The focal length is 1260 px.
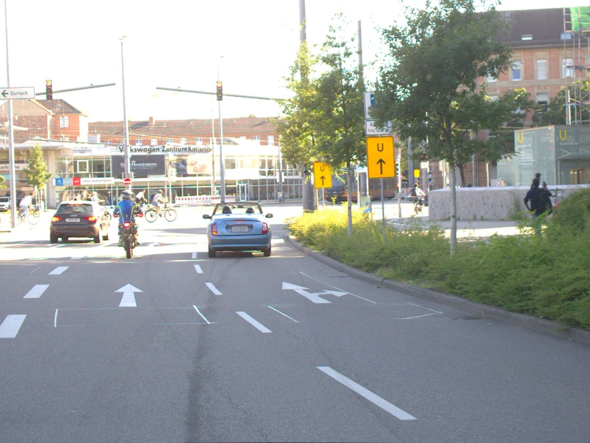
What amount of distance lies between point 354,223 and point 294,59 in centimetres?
983

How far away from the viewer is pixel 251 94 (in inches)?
2047

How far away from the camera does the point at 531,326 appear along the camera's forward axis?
15024 mm

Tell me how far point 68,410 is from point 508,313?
7.92 m

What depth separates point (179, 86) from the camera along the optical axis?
5156cm

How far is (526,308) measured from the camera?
15.4 m

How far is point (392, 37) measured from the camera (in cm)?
2021

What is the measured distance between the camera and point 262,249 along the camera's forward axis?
32.4m

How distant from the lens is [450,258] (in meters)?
19.6

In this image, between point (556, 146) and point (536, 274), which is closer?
point (536, 274)

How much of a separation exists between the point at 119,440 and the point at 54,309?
393 inches

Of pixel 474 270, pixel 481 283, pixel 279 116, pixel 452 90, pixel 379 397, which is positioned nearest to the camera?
pixel 379 397

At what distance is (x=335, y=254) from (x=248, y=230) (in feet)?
8.38

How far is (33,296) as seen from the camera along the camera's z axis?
20.2 m

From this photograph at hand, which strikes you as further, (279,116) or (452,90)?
(279,116)

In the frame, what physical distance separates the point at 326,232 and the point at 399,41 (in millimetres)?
14927

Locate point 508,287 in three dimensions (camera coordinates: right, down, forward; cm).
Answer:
(274, 84, 1631)

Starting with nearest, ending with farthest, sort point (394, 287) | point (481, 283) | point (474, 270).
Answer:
point (481, 283) → point (474, 270) → point (394, 287)

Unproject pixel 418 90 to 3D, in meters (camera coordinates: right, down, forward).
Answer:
(1.94, -2.05, 19.88)

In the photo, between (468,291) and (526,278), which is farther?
(468,291)

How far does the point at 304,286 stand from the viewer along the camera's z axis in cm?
2250

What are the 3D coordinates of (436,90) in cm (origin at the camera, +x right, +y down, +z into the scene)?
(231, -212, 2069)

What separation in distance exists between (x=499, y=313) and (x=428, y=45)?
5.93 meters
